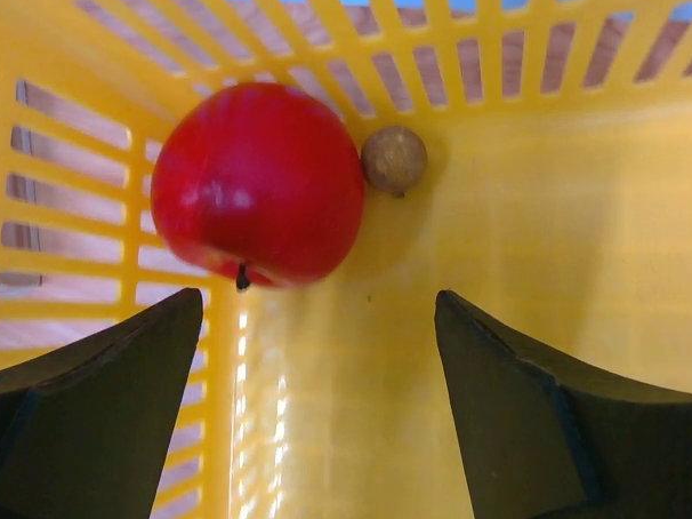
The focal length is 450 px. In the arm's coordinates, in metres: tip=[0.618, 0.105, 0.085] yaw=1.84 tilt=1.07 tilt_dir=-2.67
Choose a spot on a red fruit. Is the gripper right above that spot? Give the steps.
Red fruit: pixel (259, 185)
Going straight down, the gripper lands at: (359, 305)
Gap right in the image: about -0.012 m
Gap up in the image: about 0.035 m
Image right, in the arm's axes = (cos(yaw), sin(yaw)) = (cos(1.84), sin(1.84)) = (-0.266, 0.964)
Image up, in the arm's axes = (-sin(yaw), cos(yaw)) = (-0.964, -0.266)
Move = gap right * image right + gap up * image up = -0.012 * (-0.266, 0.964) + 0.035 * (-0.964, -0.266) = (-0.031, -0.021) m
Goal = tip + move = (0.618, 0.105) + (-0.031, -0.021) = (0.587, 0.084) m
Length of the move = sqrt((-0.031)^2 + (-0.021)^2) = 0.037 m
Lined up (within 0.02 m)? 0.037 >= 0.02, so no
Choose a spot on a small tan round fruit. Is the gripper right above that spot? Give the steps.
Small tan round fruit: pixel (393, 153)
Going straight down, the gripper lands at: (359, 305)
Gap right in the image: about 0.021 m
Gap up in the image: about 0.058 m
Image right, in the arm's axes = (cos(yaw), sin(yaw)) = (cos(1.84), sin(1.84)) = (-0.266, 0.964)
Image up, in the arm's axes = (-sin(yaw), cos(yaw)) = (-0.964, -0.266)
Move = gap right * image right + gap up * image up = 0.021 * (-0.266, 0.964) + 0.058 * (-0.964, -0.266) = (-0.061, 0.005) m
Goal = tip + move = (0.618, 0.105) + (-0.061, 0.005) = (0.557, 0.110) m
Length of the move = sqrt((-0.061)^2 + 0.005^2) = 0.061 m
Lined up (within 0.02 m)? 0.061 >= 0.02, so no
